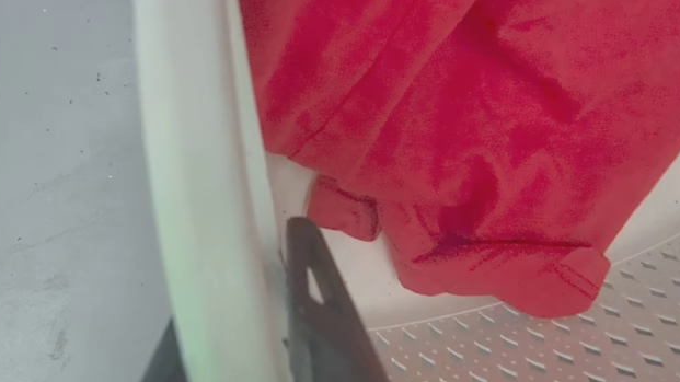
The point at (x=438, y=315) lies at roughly 0.27 m from the camera.
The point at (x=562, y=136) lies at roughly 0.23 m from the camera.
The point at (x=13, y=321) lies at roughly 0.22 m from the camera.
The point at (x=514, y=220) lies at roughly 0.24 m from the camera.
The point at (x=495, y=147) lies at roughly 0.22 m from the camera.
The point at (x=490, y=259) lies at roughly 0.24 m from the camera.
